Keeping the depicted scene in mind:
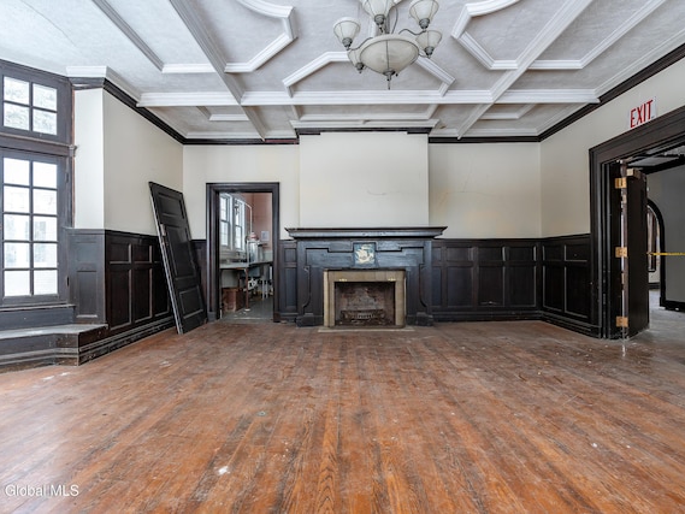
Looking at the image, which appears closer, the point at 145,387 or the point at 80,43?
the point at 145,387

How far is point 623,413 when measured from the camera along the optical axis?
2.28m

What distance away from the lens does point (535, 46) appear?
345 cm

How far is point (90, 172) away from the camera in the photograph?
3.83 meters

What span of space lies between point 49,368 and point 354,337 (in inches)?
123

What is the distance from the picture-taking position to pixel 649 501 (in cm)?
145

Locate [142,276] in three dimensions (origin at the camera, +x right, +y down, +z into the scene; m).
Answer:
(-2.57, 0.25, 4.59)

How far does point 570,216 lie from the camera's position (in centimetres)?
510

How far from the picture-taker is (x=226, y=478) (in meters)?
1.61

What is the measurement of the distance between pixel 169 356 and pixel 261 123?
351 cm

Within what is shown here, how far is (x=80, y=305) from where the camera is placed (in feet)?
12.5

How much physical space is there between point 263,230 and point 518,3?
8.85m

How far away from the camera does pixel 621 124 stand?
13.6ft

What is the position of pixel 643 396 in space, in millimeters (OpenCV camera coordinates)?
(2145, 995, 2557)

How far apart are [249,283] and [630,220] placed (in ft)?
24.7

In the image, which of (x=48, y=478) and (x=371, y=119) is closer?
(x=48, y=478)

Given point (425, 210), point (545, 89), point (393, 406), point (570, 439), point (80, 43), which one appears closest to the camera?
point (570, 439)

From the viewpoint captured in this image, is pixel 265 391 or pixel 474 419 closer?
pixel 474 419

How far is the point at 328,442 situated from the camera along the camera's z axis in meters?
1.92

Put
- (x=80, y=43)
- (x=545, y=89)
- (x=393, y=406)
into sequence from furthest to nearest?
1. (x=545, y=89)
2. (x=80, y=43)
3. (x=393, y=406)

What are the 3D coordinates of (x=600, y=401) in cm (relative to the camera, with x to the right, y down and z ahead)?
(177, 99, 247)

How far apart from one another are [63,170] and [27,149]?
12.9 inches

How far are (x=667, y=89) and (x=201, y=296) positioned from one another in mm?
6268
